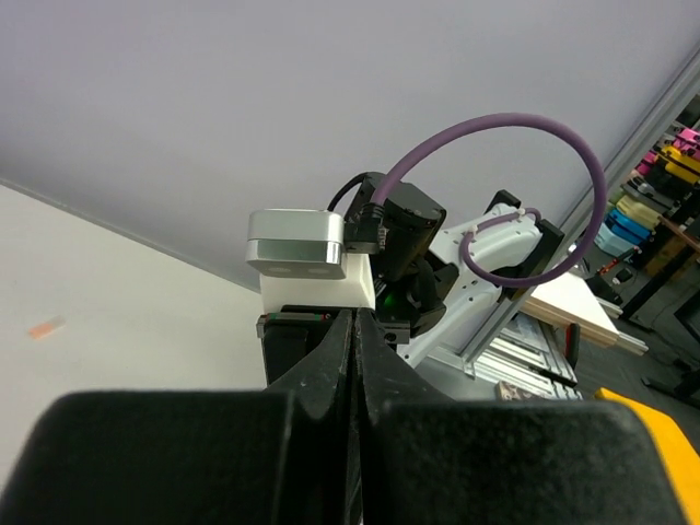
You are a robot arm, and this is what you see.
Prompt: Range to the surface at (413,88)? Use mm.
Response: 636 mm

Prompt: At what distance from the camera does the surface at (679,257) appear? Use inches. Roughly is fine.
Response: 146 in

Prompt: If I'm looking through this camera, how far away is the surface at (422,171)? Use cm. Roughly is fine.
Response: 70 cm

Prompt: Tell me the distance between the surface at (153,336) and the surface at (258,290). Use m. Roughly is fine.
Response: 0.25 m

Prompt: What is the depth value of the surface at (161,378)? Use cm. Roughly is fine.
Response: 56 cm

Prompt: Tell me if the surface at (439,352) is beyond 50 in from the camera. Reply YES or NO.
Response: NO

